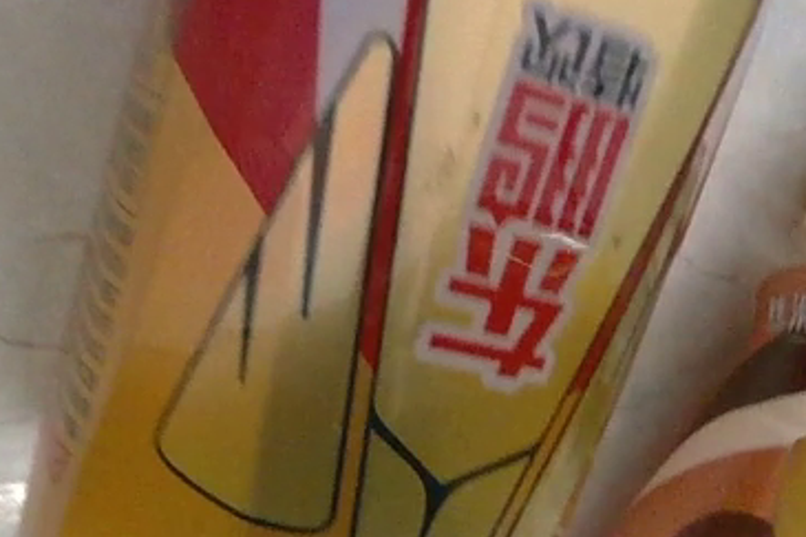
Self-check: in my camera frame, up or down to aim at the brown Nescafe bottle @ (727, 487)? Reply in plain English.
Direction: down.
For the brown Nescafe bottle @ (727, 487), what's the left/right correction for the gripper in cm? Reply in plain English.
It comes to 6.5 cm right.
